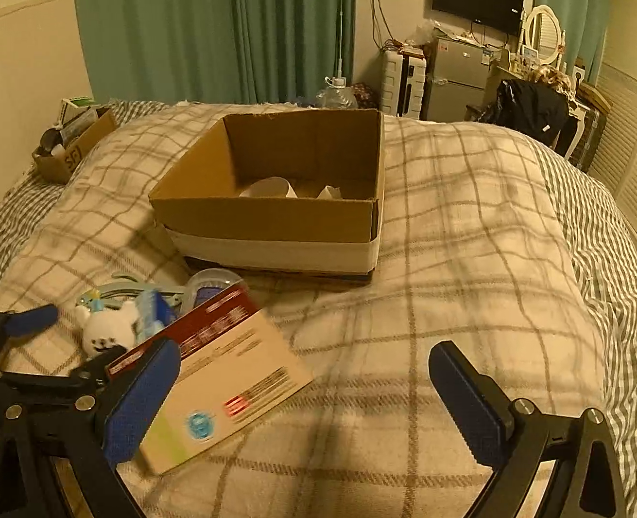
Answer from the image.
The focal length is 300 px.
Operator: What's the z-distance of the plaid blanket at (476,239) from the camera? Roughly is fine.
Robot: 11 in
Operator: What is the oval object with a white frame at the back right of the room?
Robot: It is a mirror.
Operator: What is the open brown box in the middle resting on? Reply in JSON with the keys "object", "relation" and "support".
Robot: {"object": "open brown box", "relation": "on", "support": "plaid blanket"}
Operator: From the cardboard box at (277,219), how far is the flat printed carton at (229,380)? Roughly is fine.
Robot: 5 in
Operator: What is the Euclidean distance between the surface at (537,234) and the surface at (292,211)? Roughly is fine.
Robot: 11 in
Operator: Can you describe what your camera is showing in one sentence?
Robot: Two black grippers with blue pads reach over a bed with a plaid blanket, where an open cardboard box sits near a printed carton and some small items, with green curtains and furniture behind.
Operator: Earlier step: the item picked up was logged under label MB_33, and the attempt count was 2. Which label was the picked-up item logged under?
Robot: Label MB_33
